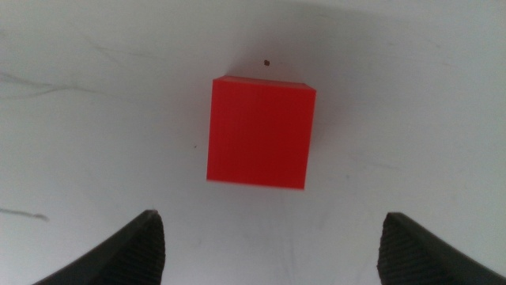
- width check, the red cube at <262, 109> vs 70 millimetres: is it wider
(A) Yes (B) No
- B
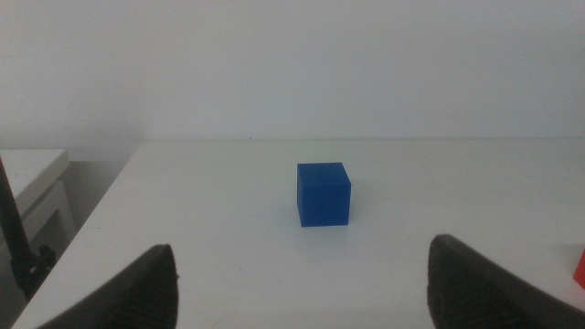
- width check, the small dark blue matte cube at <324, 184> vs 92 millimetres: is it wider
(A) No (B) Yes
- A
